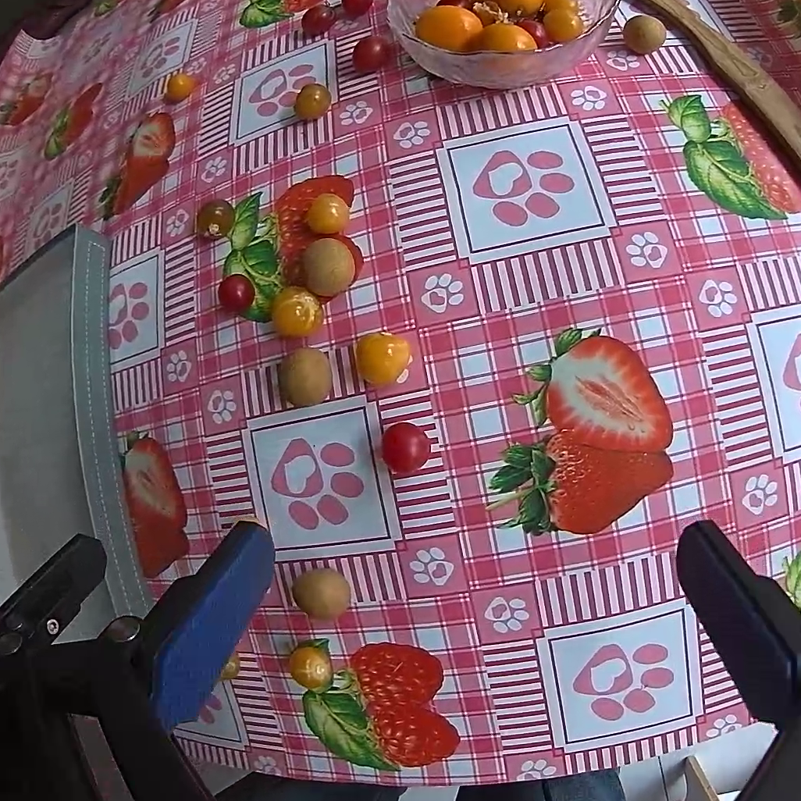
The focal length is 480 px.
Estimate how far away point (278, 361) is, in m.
0.23
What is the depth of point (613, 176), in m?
0.21
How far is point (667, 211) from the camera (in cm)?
21.0
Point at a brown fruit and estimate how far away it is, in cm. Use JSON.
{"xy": [322, 592], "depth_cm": 19.3}
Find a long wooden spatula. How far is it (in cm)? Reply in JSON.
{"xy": [728, 60], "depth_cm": 20.5}
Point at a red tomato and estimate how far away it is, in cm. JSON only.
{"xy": [406, 446], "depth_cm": 19.9}
